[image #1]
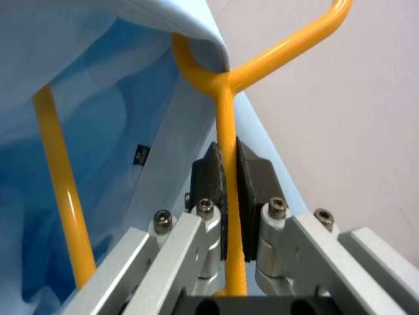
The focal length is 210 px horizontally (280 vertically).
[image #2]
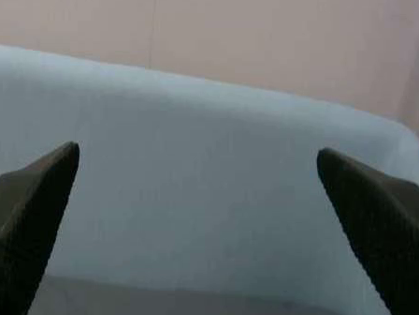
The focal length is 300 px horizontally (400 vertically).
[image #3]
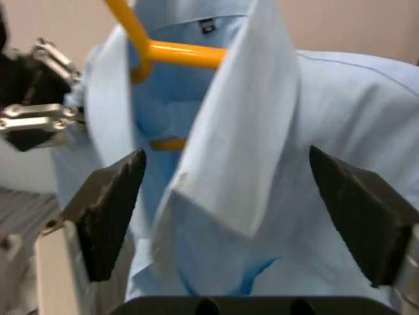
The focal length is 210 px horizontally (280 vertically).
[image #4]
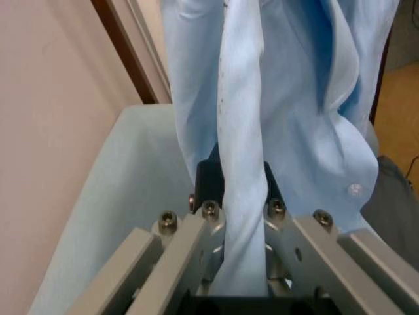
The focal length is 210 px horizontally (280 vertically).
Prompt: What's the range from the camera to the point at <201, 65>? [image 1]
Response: 14.9 cm

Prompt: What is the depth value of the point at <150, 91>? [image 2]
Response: 32.5 cm

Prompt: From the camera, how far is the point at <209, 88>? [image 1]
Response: 14.4 cm

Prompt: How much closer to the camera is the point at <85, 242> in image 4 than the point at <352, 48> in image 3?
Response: 14.0 cm

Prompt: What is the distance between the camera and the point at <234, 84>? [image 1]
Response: 14.3 cm

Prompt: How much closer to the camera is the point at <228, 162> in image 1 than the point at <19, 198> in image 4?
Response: 26.9 cm

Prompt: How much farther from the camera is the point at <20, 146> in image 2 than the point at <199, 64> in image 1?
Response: 15.6 cm

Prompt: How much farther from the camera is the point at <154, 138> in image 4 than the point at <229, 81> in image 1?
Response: 45.7 cm

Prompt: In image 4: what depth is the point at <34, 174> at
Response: 43.7 cm

